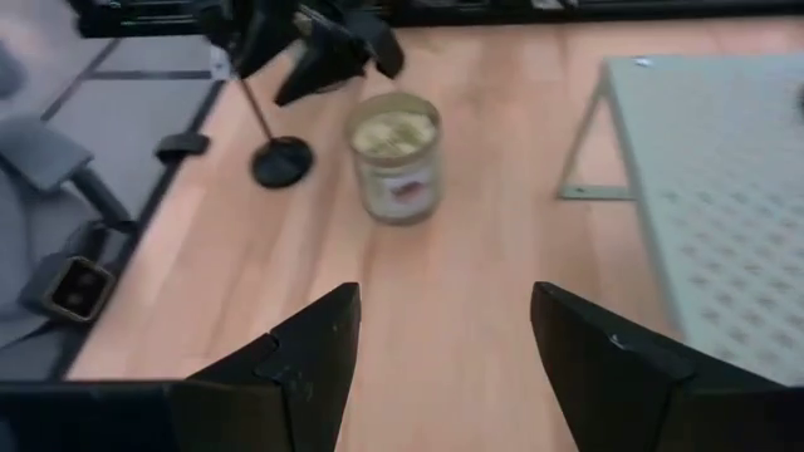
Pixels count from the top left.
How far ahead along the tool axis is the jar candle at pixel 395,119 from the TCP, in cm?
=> I'd say 25.0 cm.
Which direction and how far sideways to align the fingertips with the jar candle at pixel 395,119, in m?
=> 0.018 m to the left, approximately.
